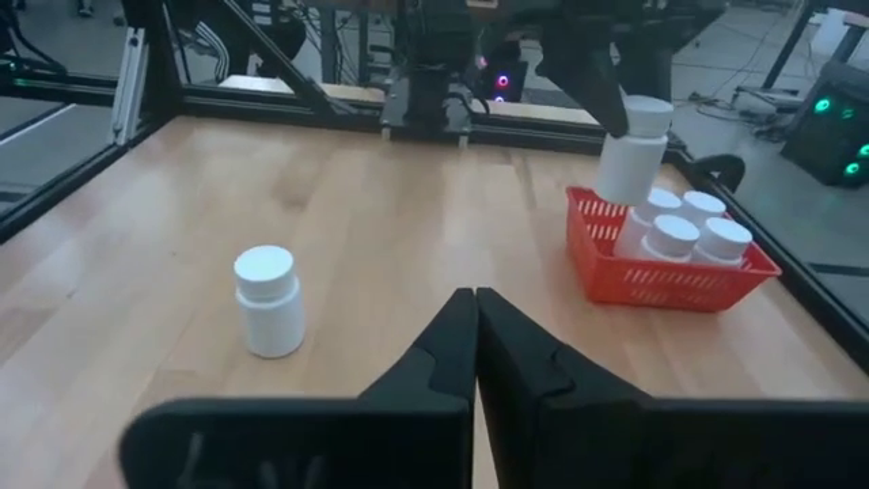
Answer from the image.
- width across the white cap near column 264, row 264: 0.034m
